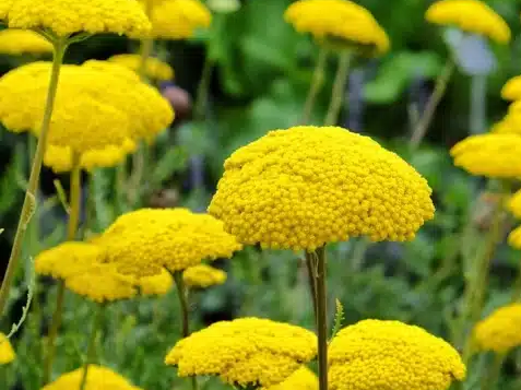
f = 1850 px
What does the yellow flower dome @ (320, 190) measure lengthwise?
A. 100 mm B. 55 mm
A
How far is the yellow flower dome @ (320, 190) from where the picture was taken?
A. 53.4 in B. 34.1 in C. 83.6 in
B
